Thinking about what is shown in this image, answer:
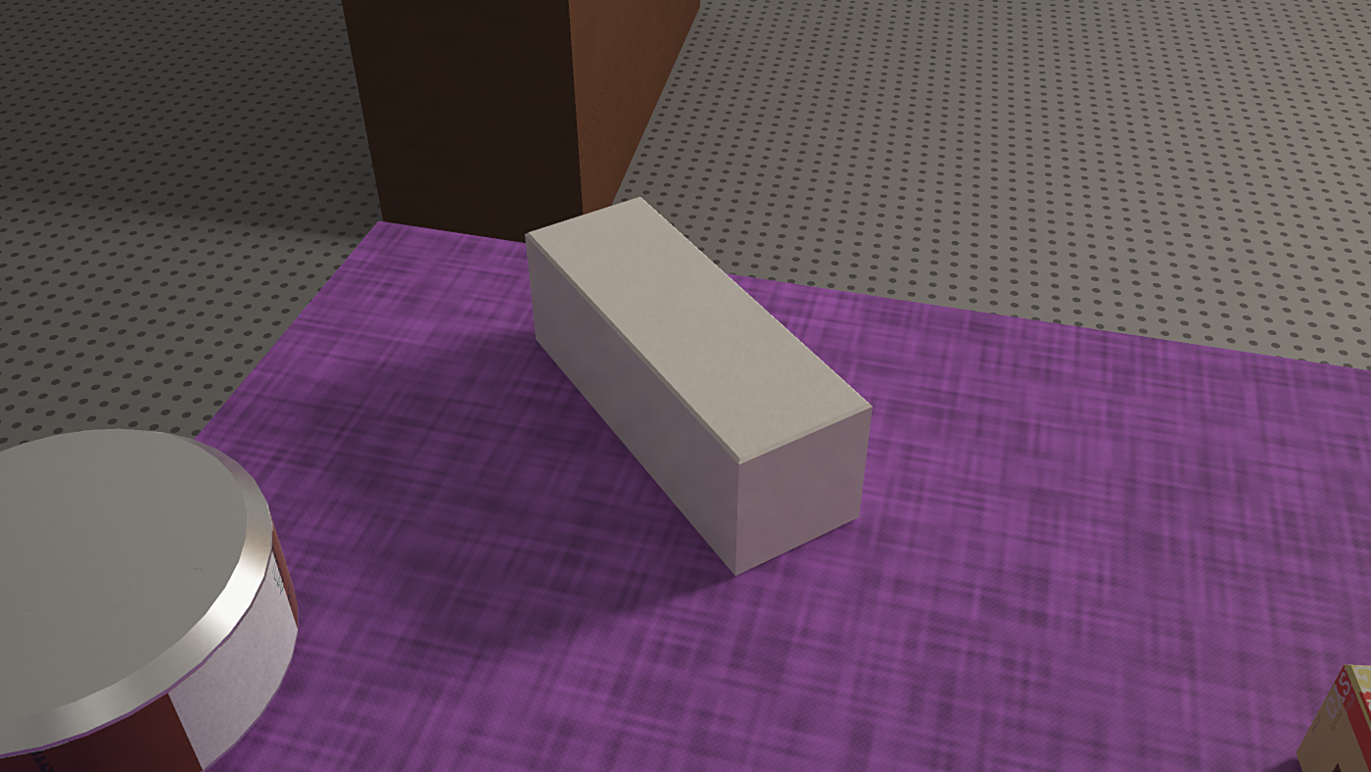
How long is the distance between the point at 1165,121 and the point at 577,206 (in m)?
0.914

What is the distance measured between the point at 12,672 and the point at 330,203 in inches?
59.44

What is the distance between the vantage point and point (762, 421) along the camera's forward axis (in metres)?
0.273

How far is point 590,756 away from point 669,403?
8.0cm

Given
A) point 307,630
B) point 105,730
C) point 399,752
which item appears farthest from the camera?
point 307,630

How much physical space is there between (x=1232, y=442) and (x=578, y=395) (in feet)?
0.564

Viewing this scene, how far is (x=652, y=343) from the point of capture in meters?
0.295

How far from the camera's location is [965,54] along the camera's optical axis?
1.999 m

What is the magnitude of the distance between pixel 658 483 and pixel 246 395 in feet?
0.389

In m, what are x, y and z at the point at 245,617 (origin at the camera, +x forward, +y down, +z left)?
(0.241, 0.045, 0.086)

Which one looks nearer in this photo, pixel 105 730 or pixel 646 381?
pixel 105 730

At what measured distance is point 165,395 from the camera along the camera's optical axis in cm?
136.1

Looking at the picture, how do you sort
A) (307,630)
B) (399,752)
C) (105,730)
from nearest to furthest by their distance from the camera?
1. (105,730)
2. (399,752)
3. (307,630)

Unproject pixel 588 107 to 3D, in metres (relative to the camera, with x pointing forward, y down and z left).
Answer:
(1.465, -0.329, 0.115)

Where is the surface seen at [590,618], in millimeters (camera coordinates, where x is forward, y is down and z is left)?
(278, 52, 21)

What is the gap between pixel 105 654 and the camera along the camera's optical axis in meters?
0.228

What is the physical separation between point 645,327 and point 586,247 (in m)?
0.038

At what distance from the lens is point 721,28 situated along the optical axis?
6.816 feet

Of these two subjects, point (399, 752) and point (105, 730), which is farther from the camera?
point (399, 752)

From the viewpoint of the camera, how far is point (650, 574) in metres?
0.288

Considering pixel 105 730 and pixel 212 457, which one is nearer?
pixel 105 730

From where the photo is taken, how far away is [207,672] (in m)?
0.234

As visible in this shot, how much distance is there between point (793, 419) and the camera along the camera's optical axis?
0.274m
